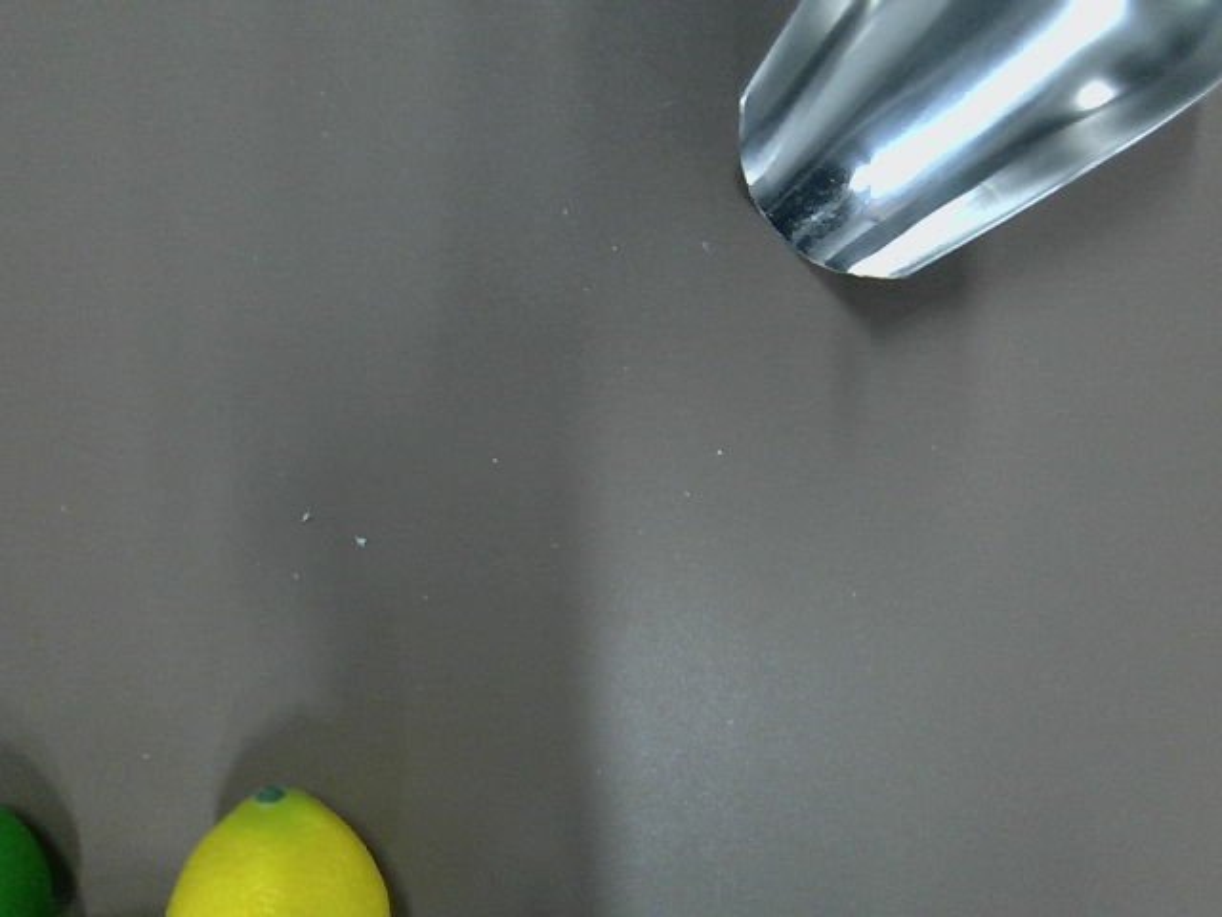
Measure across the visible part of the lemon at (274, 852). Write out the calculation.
Real size ≈ 5.1 cm
Opposite edges: (193, 852), (369, 852)
Apparent size = 369 - 193 = 176 px
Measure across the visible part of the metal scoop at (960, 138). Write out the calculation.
Real size ≈ 10.6 cm
Opposite edges: (741, 138), (1138, 138)
Apparent size = 1138 - 741 = 397 px
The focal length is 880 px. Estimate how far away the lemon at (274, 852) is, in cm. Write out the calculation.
Distance from the camera = focal length * real size / apparent size = 880 * 5.1 / 176 = 25.5 cm
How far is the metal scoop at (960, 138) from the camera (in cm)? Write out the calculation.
Distance from the camera = focal length * real size / apparent size = 880 * 10.6 / 397 = 23.5 cm
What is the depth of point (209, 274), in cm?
28.4
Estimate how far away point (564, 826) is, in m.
0.298
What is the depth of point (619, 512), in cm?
28.4
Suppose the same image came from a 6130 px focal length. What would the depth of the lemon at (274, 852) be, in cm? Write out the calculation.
Distance from the camera = focal length * real size / apparent size = 6130 * 5.1 / 176 = 177.6 cm
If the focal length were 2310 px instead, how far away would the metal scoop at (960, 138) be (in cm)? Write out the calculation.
Distance from the camera = focal length * real size / apparent size = 2310 * 10.6 / 397 = 61.7 cm
